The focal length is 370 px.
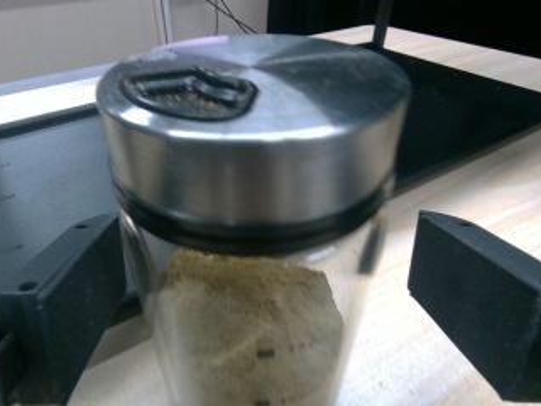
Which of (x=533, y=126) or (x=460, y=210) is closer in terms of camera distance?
(x=460, y=210)

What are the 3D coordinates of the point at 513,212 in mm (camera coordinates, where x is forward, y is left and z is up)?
(216, -134, -5)

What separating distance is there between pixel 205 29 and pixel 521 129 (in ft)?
4.667

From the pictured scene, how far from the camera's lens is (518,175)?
0.245 meters

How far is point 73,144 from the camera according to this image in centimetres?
23.5

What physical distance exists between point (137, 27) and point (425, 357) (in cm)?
144.3

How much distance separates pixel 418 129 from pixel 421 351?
0.555ft

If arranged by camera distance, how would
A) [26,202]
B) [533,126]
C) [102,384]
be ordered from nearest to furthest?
[102,384]
[26,202]
[533,126]

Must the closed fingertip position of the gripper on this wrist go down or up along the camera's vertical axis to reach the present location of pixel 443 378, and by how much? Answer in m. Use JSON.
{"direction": "down", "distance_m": 0.056}

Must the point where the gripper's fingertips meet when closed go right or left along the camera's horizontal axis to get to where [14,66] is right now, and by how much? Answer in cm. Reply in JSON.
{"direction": "left", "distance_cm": 82.3}

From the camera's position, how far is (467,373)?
0.450 ft

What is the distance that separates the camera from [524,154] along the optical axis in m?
0.266

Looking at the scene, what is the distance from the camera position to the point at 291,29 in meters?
1.336

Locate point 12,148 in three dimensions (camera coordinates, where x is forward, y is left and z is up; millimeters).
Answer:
(228, 173, 37)

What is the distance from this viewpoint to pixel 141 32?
4.274 feet

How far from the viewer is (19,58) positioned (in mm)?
1093

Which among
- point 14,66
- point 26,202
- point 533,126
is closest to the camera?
point 26,202

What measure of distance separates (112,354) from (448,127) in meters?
0.256

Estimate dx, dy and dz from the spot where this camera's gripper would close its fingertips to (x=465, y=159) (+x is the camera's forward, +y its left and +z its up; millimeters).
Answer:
(130, -122, 34)

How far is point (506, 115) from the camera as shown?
291 millimetres

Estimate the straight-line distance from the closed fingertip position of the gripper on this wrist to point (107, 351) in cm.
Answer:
8.3

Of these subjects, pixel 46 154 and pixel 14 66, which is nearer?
pixel 46 154

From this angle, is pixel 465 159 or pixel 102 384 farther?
pixel 465 159

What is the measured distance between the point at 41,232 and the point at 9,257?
0.72 inches

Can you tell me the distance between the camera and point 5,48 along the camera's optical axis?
3.475 feet

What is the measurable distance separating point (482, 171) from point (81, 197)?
244 millimetres

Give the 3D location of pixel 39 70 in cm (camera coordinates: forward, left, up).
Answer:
(114.5, 76.9, 44.3)
